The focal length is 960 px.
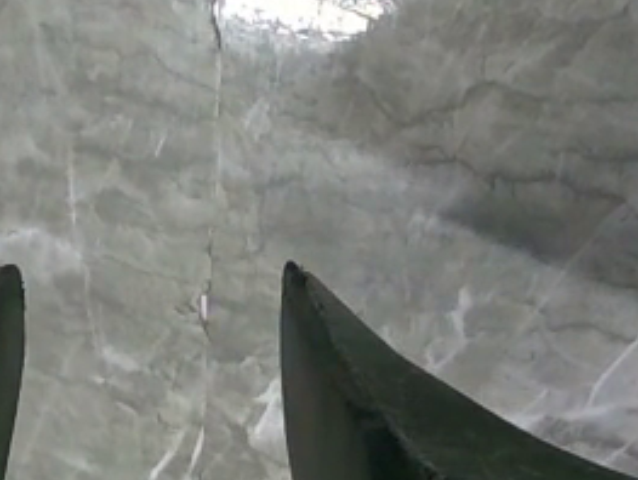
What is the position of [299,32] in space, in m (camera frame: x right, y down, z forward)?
(-0.004, -0.036, 0.163)

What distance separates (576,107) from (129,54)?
8.4 centimetres

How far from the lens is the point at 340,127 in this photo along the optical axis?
168mm

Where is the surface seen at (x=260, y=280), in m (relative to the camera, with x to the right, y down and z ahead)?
(-0.012, 0.008, 0.193)

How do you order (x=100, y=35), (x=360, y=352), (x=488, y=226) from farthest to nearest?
1. (x=100, y=35)
2. (x=488, y=226)
3. (x=360, y=352)

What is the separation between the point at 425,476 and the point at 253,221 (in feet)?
0.383

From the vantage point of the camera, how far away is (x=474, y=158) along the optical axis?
6.27 inches

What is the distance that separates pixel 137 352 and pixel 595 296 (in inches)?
4.22

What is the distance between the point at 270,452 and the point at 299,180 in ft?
0.227

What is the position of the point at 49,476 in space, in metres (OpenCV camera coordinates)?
(-0.076, 0.067, 0.265)

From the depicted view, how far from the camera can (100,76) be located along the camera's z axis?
0.619 feet

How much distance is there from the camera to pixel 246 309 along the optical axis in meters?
0.199

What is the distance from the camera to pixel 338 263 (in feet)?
0.596

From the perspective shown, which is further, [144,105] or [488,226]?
[144,105]

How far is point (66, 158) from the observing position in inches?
8.05

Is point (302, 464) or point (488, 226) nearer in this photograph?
point (302, 464)

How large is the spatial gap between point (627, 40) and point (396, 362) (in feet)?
0.206

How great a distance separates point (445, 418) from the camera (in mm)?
92

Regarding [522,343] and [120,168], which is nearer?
[522,343]

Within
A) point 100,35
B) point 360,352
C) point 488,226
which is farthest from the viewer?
point 100,35

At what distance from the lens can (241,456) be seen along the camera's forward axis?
0.221 meters

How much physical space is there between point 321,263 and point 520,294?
3.7 cm

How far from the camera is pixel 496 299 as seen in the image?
169mm
